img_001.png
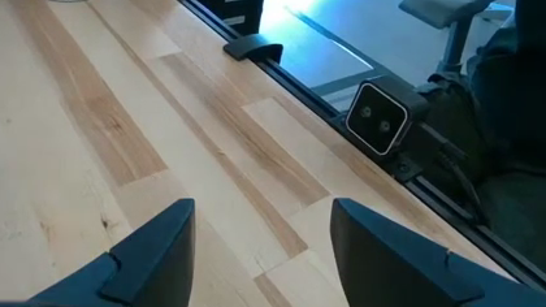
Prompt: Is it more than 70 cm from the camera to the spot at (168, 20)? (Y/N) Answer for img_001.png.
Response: N

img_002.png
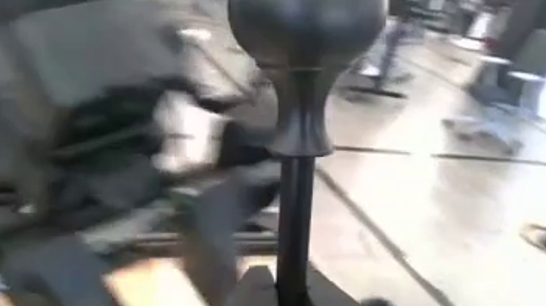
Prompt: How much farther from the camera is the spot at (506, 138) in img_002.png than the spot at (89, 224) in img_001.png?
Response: 479.0 cm

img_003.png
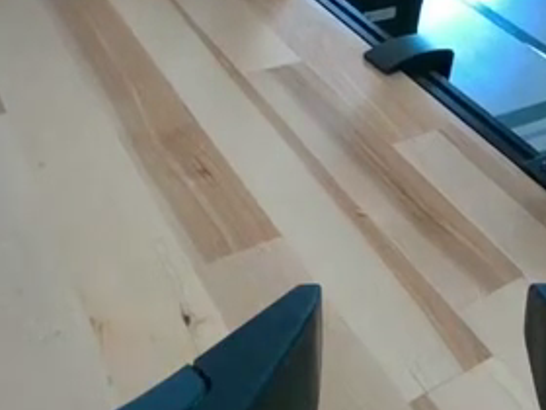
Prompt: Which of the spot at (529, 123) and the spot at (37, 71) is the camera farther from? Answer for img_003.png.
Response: The spot at (529, 123)

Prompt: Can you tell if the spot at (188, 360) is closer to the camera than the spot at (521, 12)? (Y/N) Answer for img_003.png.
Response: Y

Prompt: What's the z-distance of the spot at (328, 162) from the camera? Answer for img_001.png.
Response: 33.2 cm

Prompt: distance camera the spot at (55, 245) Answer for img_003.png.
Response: 30.5 cm

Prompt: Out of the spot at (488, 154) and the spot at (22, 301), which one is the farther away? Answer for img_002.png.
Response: The spot at (488, 154)

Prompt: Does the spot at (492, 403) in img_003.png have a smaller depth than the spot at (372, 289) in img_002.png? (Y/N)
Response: Y

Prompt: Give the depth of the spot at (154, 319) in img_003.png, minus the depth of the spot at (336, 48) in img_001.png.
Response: -206.2 cm

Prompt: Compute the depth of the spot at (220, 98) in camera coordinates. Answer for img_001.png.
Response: 37.2 cm

